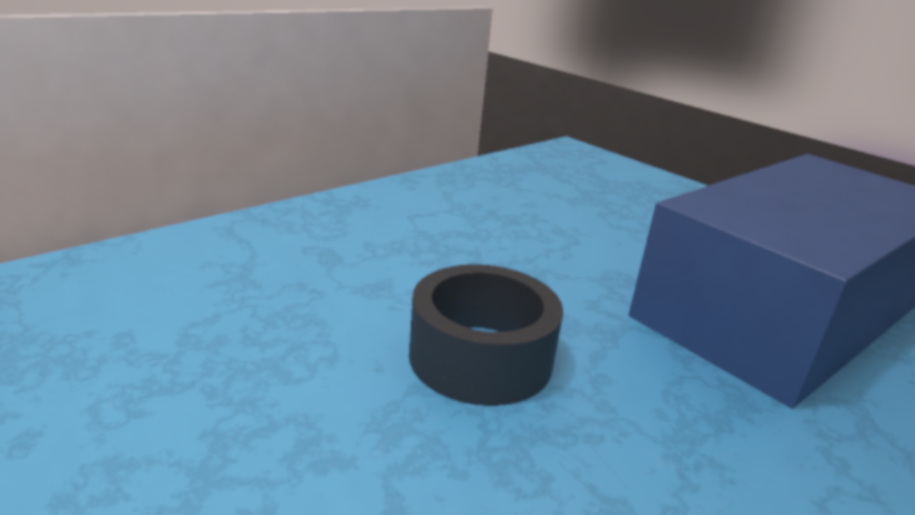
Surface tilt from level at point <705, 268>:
90°
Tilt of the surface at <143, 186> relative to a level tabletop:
90°
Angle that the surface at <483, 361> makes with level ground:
90°
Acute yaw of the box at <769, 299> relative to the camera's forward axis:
48°
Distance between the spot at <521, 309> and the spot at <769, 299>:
0.17 m
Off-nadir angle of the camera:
63°
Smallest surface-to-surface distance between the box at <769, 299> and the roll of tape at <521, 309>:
0.09 m
